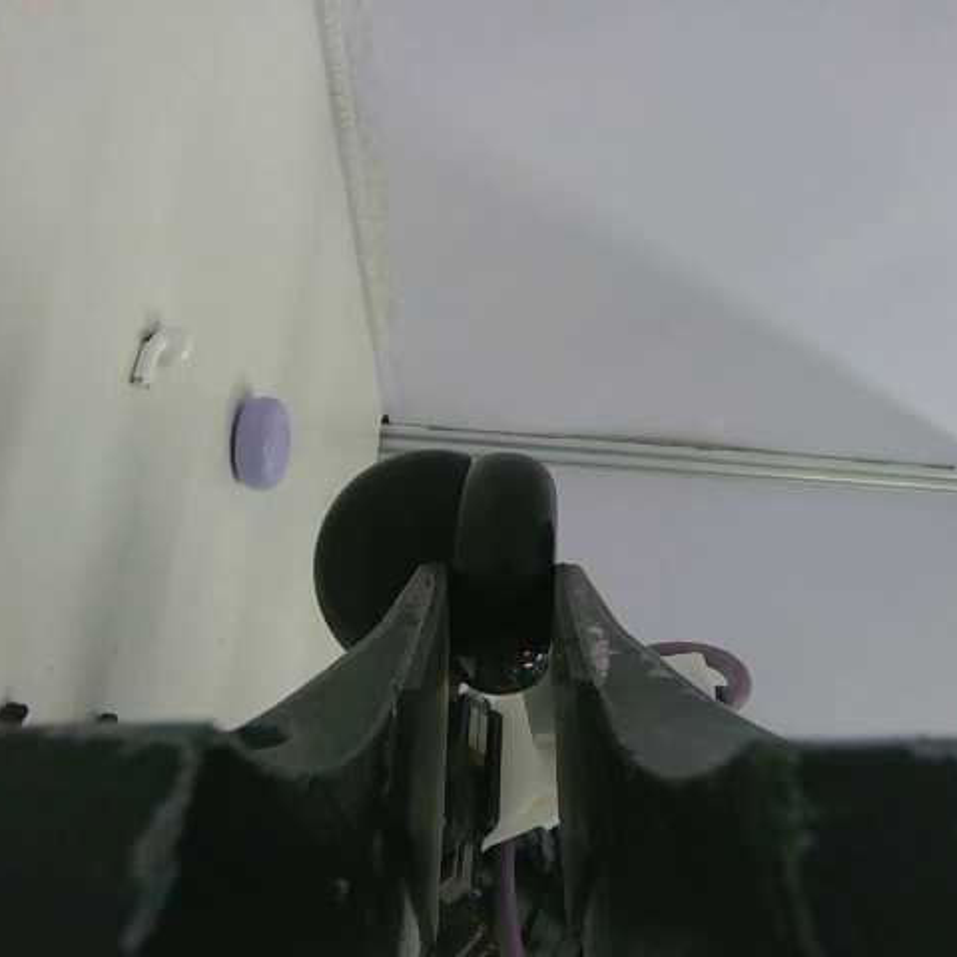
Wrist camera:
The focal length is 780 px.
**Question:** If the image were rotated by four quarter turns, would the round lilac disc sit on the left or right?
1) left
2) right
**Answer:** 1

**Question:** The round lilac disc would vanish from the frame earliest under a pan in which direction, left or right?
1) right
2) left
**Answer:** 1

